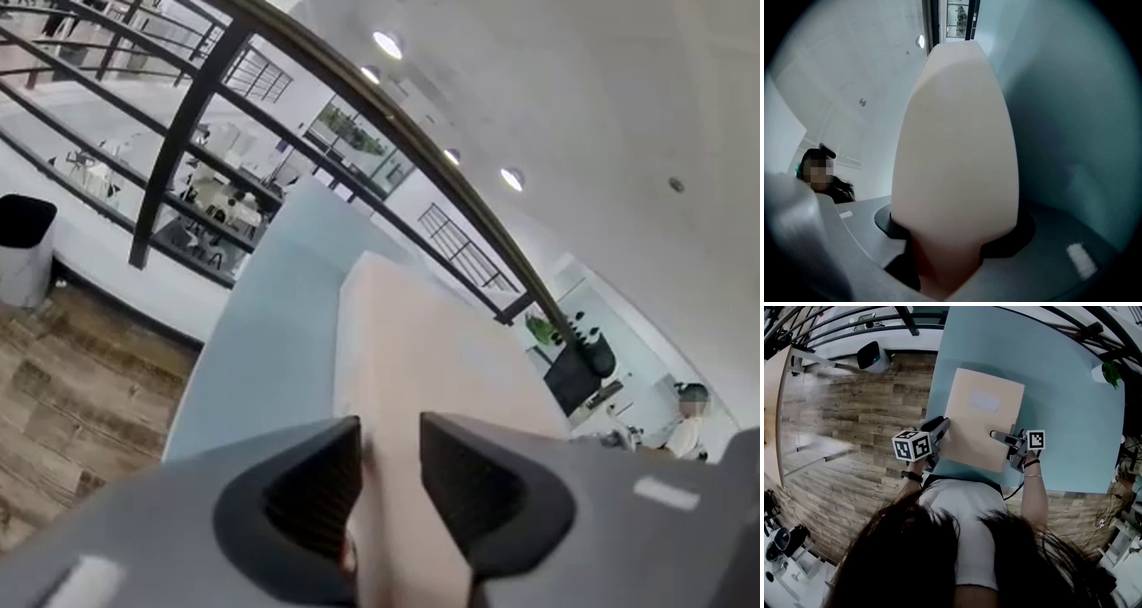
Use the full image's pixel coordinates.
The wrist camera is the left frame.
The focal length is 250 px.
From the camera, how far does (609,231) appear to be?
3186 millimetres

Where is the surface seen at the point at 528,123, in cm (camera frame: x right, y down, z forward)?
(253.6, -305.5, 338.9)

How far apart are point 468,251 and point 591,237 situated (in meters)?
2.67

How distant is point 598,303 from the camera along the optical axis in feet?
14.12

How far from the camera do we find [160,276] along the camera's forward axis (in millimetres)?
761

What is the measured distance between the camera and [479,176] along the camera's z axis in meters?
5.90

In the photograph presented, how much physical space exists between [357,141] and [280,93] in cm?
224.0

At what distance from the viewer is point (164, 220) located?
11.374 ft

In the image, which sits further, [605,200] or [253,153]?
[253,153]

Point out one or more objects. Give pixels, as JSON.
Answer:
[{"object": "folder", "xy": [419, 346]}, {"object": "dark railing", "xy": [233, 39]}]

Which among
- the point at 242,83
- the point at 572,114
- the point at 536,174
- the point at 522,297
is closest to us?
the point at 522,297

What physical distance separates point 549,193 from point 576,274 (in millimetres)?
1713

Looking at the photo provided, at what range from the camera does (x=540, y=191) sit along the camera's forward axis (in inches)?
175.43

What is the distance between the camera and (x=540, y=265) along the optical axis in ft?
14.42

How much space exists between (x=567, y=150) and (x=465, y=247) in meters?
2.97

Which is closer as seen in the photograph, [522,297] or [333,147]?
[522,297]

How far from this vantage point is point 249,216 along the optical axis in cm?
498.5

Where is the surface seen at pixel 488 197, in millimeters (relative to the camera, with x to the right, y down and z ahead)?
(2659, -2560, 5603)
